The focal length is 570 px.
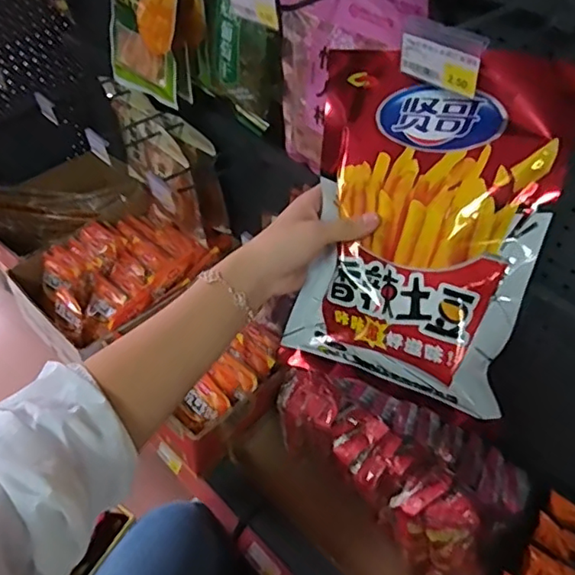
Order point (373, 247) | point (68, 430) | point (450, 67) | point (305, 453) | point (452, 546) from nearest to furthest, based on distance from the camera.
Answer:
point (68, 430)
point (450, 67)
point (373, 247)
point (452, 546)
point (305, 453)

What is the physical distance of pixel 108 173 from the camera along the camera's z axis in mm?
1315

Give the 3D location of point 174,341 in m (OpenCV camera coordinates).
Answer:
(-0.082, 0.038, 0.410)

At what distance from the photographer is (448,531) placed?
820mm

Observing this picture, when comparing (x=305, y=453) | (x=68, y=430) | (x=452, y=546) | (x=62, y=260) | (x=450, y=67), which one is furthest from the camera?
(x=62, y=260)

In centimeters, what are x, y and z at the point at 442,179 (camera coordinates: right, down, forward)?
(11.2, -8.0, 42.4)

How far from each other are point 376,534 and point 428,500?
126 millimetres

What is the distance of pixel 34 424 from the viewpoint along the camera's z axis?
32.4 cm

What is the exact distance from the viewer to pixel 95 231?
113.1 centimetres

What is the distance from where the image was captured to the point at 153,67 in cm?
81.1

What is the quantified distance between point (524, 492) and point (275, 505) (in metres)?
0.368

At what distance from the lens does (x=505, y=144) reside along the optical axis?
1.340 feet

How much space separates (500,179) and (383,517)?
2.142ft

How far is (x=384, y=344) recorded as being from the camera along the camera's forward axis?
445 mm

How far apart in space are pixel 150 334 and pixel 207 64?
1.813ft

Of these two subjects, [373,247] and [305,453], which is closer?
[373,247]

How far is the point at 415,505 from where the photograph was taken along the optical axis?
833 mm

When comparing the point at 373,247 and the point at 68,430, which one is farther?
the point at 373,247

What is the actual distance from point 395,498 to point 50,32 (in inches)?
43.57

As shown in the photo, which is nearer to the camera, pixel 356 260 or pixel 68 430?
pixel 68 430

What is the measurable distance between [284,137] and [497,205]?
15.07 inches

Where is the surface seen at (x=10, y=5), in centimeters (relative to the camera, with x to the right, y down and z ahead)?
(-55.6, -56.6, 106.5)

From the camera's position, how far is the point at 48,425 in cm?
32.6
